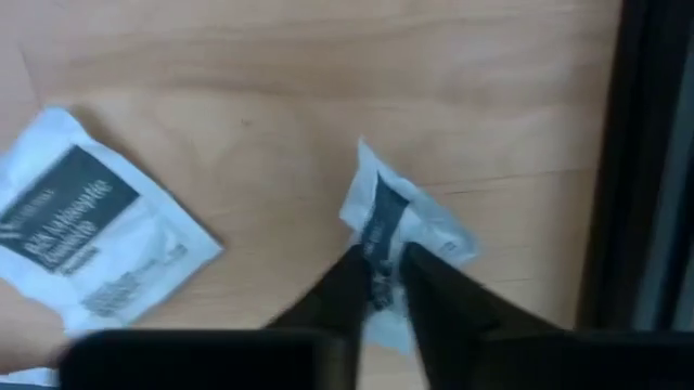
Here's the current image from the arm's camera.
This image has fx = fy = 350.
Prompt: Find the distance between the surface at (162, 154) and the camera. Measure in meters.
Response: 0.091 m

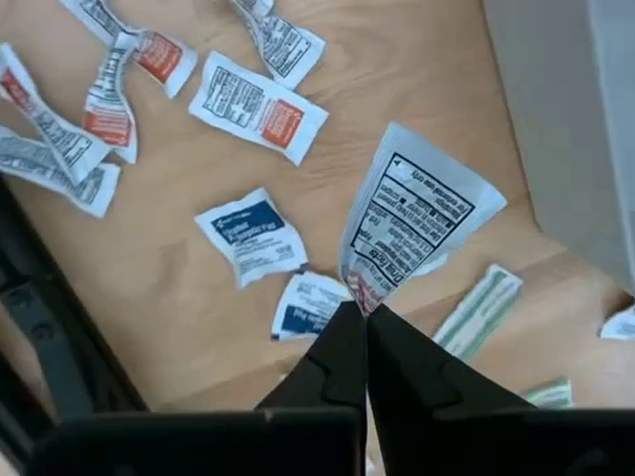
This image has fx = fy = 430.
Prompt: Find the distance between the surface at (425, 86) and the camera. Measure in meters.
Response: 0.220 m

